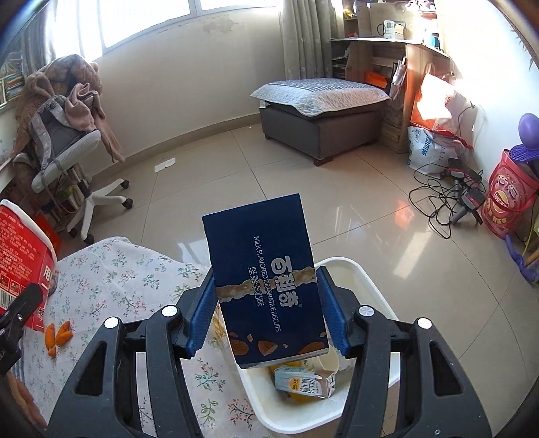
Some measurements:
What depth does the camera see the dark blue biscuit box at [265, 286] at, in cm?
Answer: About 10.0 cm.
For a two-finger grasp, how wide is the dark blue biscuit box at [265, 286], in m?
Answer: About 0.051 m.
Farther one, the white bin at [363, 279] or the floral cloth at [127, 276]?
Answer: The floral cloth.
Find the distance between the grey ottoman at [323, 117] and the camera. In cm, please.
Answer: About 84.5 cm.
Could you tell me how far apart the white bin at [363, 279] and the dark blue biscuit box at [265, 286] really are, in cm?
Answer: About 24.0 cm.
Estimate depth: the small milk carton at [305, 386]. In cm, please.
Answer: About 29.1 cm.
